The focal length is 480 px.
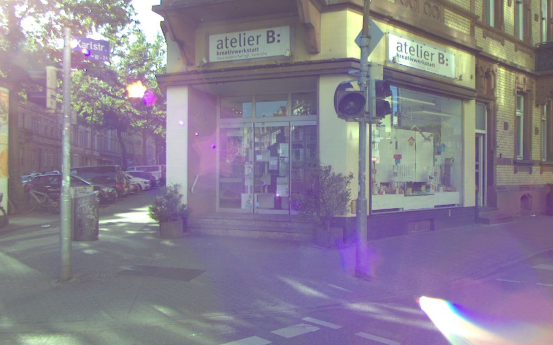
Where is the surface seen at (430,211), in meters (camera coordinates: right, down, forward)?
(3.57, 0.87, 11.47)

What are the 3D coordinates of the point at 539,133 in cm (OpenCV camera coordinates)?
(874, -126, 1663)

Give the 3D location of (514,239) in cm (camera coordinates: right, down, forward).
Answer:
(513, 139, 1080)

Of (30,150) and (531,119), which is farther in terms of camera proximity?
(30,150)

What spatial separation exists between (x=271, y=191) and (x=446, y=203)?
14.7ft

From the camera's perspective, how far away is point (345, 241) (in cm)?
930

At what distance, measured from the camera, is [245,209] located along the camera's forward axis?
11494 mm

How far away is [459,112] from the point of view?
1277cm

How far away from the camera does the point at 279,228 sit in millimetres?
9791

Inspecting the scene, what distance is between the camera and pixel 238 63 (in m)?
9.95

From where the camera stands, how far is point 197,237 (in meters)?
9.62

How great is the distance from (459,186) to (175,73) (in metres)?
7.71

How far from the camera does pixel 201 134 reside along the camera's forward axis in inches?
431

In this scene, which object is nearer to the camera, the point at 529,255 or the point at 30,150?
the point at 529,255

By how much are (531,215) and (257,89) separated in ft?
31.1

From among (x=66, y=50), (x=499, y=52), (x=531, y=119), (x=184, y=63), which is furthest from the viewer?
(x=531, y=119)

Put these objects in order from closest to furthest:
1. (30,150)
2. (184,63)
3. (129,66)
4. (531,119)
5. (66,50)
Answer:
(66,50) < (184,63) < (531,119) < (129,66) < (30,150)

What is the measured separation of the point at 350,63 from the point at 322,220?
2944 mm

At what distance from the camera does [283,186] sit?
36.8ft

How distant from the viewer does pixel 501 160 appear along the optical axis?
14.6 metres

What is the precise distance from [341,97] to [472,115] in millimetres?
7386

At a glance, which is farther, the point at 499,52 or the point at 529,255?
the point at 499,52

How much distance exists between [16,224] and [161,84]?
6287 millimetres
